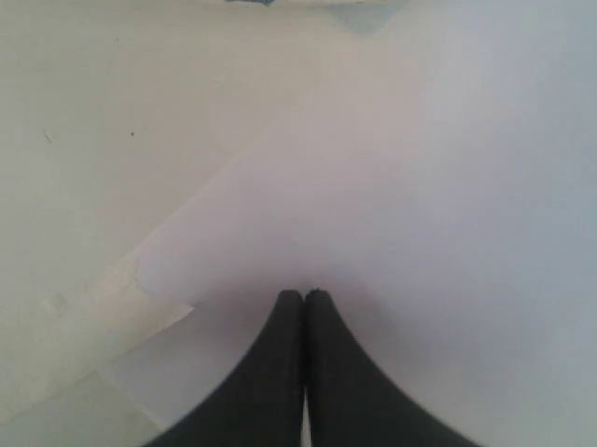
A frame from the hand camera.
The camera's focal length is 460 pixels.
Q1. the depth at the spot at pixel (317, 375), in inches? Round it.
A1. 3

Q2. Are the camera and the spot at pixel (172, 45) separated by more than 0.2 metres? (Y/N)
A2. N

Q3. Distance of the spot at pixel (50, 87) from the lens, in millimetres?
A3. 129

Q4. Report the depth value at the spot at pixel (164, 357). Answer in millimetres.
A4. 120

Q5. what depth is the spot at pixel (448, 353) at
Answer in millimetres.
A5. 148

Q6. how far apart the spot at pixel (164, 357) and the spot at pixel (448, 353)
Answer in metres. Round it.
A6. 0.09

